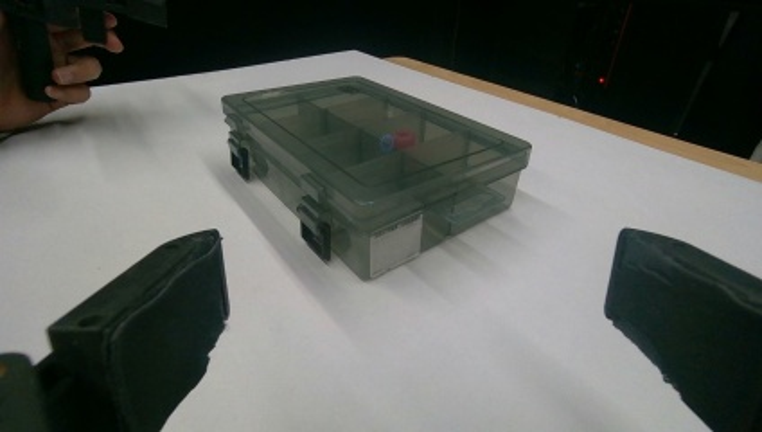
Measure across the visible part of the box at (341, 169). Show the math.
True size ≈ 19.1 cm
Endpoints: (230, 126), (478, 222)
Size in the image = √((478 − 230)² + (222 − 126)²) = 266 px
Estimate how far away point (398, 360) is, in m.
0.169
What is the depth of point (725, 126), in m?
1.598
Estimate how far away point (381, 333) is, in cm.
18.1
